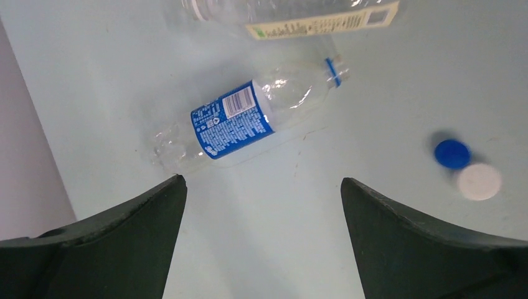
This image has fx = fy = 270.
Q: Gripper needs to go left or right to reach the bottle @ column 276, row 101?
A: Easy: right.
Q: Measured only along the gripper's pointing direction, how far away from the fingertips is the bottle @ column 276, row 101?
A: About 128 mm, forward only.
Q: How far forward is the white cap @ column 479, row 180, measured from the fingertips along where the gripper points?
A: 65 mm ahead.
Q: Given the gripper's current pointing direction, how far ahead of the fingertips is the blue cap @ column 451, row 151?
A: 90 mm along the approach axis.
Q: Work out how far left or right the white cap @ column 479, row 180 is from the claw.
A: 220 mm right or so.
